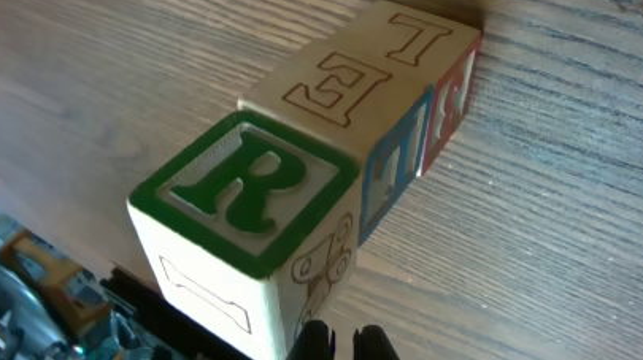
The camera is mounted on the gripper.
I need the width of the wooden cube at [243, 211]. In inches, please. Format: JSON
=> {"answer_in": 1.5}
